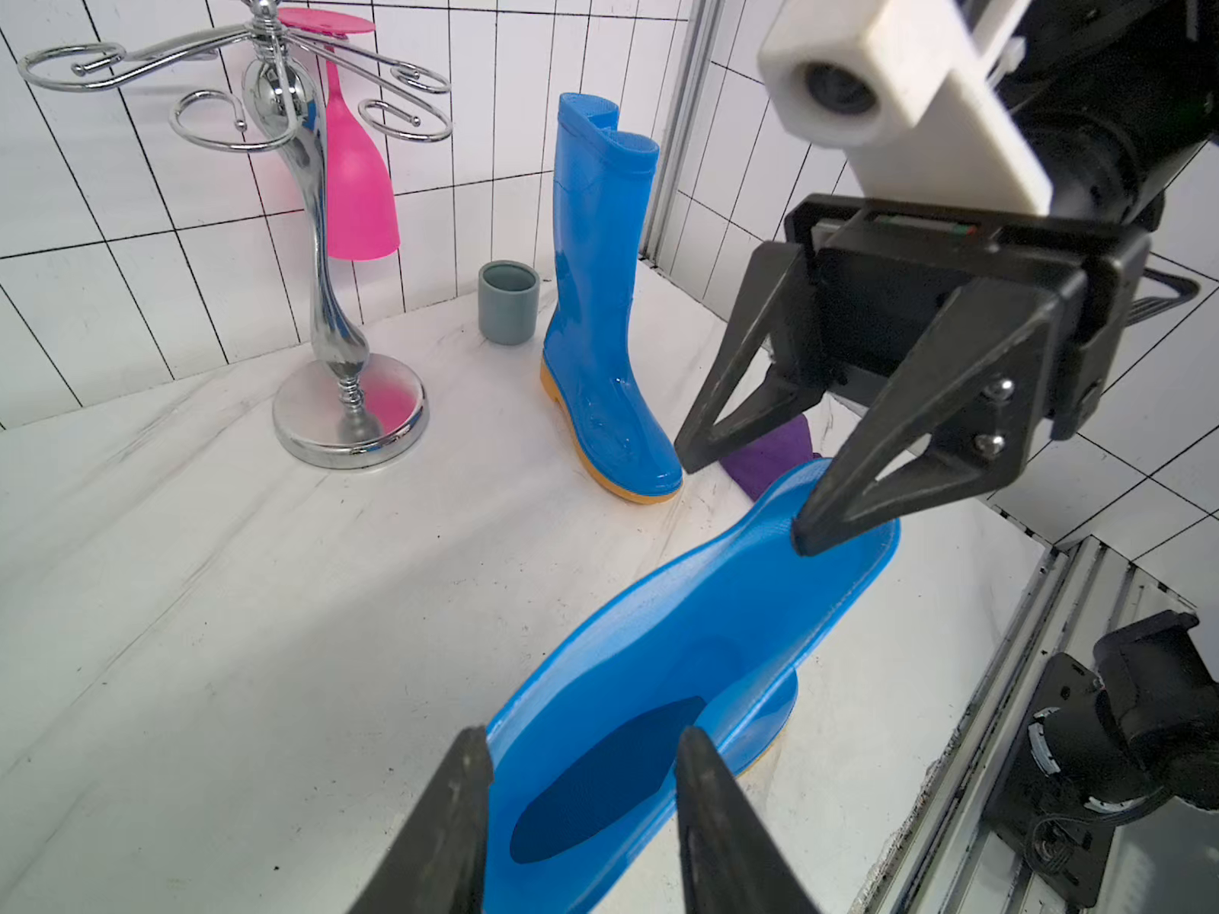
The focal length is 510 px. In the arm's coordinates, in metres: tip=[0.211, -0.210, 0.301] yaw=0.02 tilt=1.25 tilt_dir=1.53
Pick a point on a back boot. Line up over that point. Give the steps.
Back boot: pixel (595, 317)
Going straight down, the gripper lands at: (479, 912)
Error right in the image ≈ 0.059 m
Error up in the image ≈ 0.396 m
Image right, in the arm's axes = (cos(yaw), sin(yaw)) = (cos(0.02), sin(0.02)) = (1.000, 0.020)
Image up, in the arm's axes = (-sin(yaw), cos(yaw)) = (-0.020, 1.000)
Move = error right · image right + error up · image up = 0.059 · (1.000, 0.020) + 0.396 · (-0.020, 1.000) = (0.051, 0.397) m
New position = tip + move = (0.211, -0.210) + (0.051, 0.397) = (0.262, 0.187) m
Distance to move = √(0.051² + 0.397²) = 0.400 m
Lined up already (within 0.02 m)? 0.400 ≥ 0.02, so no
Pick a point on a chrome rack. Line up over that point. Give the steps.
Chrome rack: pixel (328, 317)
Going straight down, the gripper lands at: (479, 912)
Error right in the image ≈ -0.170 m
Error up in the image ≈ 0.347 m
Image right, in the arm's axes = (cos(yaw), sin(yaw)) = (cos(0.02), sin(0.02)) = (1.000, 0.020)
Image up, in the arm's axes = (-sin(yaw), cos(yaw)) = (-0.020, 1.000)
Move = error right · image right + error up · image up = -0.170 · (1.000, 0.020) + 0.347 · (-0.020, 1.000) = (-0.177, 0.344) m
New position = tip + move = (0.211, -0.210) + (-0.177, 0.344) = (0.034, 0.134) m
Distance to move = √((-0.177)² + 0.344²) = 0.387 m
Lined up already (within 0.02 m)? 0.387 ≥ 0.02, so no
